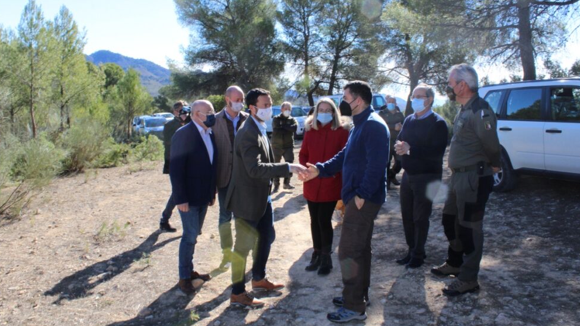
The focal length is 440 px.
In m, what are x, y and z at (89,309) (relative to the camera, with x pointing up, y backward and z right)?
(-1.34, -4.01, -1.83)

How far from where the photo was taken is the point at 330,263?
15.1ft

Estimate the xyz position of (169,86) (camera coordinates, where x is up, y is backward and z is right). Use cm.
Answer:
(554, -3172, -876)

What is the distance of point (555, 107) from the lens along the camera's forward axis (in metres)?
6.27

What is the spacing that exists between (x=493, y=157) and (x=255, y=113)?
2070 mm

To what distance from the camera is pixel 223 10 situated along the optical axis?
31.3 metres

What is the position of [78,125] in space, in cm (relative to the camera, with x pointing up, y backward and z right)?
(108, -1264, -612)

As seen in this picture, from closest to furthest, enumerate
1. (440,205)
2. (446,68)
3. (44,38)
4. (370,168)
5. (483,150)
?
(370,168) < (483,150) < (440,205) < (44,38) < (446,68)

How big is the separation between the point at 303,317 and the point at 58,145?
10.6 metres

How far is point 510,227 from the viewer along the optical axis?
5.86 m

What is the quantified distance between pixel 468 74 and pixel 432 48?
40.4ft

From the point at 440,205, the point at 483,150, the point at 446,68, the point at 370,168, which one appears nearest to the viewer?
the point at 370,168

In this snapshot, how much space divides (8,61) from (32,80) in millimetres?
925

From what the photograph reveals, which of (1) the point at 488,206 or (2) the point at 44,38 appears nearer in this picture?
(1) the point at 488,206

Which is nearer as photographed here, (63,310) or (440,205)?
(63,310)

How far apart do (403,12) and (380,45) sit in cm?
1182

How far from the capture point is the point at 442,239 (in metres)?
5.55

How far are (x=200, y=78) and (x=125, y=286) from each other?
27.9m

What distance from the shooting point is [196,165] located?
4.13 metres

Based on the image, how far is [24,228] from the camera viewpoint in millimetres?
6579

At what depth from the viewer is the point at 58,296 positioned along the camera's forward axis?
14.0 feet

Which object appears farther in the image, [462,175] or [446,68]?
[446,68]

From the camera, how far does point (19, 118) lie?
44.3ft
